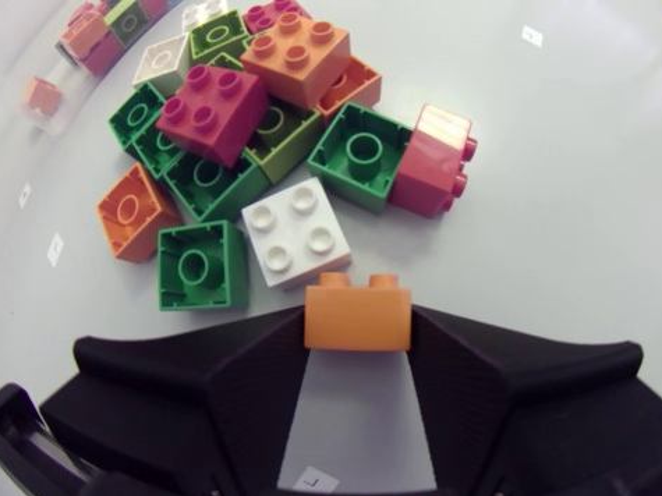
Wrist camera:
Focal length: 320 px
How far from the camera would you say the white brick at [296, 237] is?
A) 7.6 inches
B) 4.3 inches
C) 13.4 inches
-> B
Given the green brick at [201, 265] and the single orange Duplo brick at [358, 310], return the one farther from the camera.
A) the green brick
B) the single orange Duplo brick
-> A
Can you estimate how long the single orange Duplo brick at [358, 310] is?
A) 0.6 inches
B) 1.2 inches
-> B
